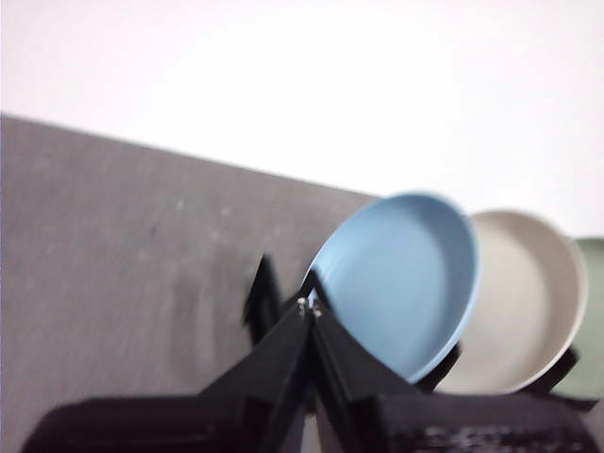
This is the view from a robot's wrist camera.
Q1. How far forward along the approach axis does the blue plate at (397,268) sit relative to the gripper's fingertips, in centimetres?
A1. 27.3

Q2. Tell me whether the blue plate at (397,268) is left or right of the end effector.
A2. right

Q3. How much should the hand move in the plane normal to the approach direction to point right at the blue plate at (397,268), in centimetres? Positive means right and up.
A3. (8.9, -11.8)

